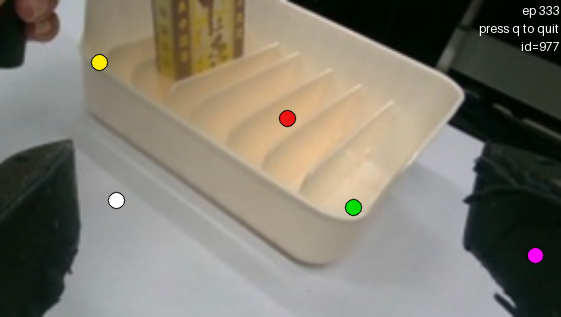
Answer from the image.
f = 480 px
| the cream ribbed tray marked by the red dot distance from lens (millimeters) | 313 |
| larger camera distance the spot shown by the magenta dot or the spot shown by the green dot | spot shown by the green dot |
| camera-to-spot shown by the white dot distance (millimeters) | 286 |
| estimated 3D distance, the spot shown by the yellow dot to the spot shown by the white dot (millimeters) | 91 |
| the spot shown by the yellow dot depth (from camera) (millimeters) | 302 |
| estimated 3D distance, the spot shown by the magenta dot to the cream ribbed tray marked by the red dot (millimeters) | 238 |
